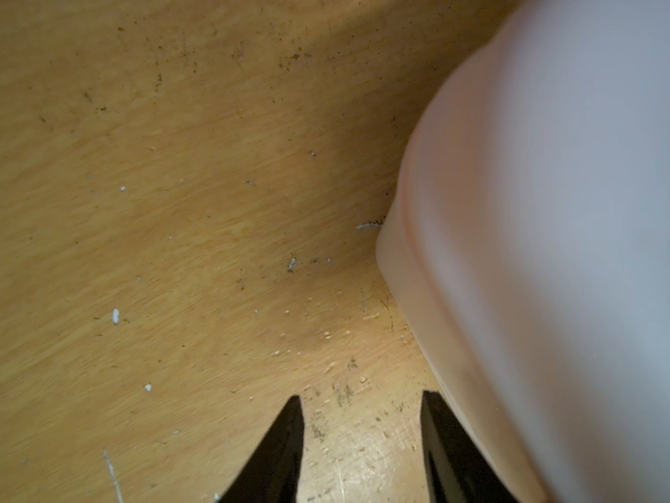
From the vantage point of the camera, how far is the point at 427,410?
3.37 inches

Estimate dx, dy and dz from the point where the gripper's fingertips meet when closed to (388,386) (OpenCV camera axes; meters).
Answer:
(0.024, 0.026, 0.073)

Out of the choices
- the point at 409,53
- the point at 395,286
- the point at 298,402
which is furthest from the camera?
the point at 409,53

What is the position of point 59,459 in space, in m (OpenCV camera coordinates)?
(-0.160, 0.113, 0.179)

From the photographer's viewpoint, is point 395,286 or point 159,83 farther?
point 159,83

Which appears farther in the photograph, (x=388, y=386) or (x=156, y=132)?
(x=156, y=132)

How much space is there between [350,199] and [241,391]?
12.8cm

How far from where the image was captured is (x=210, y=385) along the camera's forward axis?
0.18m

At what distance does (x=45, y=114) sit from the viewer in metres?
0.20

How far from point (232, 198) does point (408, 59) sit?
0.14 m

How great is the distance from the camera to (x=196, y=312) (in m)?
0.18

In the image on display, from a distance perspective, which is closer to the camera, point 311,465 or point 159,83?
point 311,465

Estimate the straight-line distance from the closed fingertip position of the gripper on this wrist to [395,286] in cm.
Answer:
8.1

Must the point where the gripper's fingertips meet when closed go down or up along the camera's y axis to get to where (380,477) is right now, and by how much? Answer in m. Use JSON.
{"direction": "down", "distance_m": 0.074}

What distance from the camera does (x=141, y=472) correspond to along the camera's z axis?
0.17 m

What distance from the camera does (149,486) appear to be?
0.571 feet

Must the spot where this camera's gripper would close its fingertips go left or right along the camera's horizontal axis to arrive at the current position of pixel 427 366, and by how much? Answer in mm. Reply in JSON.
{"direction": "right", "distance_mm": 49}

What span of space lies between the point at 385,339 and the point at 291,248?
3.09 inches

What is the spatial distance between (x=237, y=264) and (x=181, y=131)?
0.295 feet

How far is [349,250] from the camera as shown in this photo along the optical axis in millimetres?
177

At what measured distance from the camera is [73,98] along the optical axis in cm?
19.7

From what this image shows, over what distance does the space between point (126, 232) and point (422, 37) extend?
8.91 inches

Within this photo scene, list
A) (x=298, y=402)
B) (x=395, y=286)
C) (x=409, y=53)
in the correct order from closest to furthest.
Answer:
(x=298, y=402)
(x=395, y=286)
(x=409, y=53)

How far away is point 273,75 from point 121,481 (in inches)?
9.78

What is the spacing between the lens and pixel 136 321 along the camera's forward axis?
0.599 ft

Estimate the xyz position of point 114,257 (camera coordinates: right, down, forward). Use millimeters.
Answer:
(-136, 3, 187)

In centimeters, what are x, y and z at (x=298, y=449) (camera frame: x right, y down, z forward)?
(-1.1, 5.9, 9.2)
